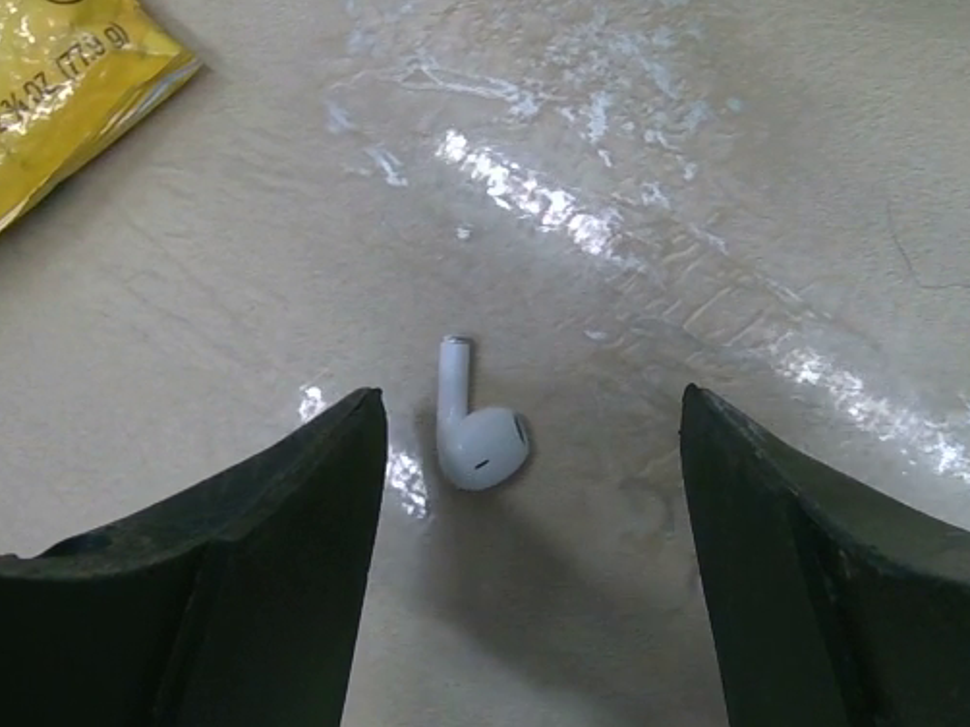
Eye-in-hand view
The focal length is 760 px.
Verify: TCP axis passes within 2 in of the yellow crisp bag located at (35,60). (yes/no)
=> No
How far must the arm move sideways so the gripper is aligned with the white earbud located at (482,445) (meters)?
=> Looks like 0.010 m to the left.
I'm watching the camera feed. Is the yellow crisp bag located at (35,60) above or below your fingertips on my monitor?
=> The yellow crisp bag located at (35,60) appears above the fingertips in the 2D image.
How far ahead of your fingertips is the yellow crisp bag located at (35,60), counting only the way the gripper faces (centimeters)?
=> Approximately 6.5 cm.
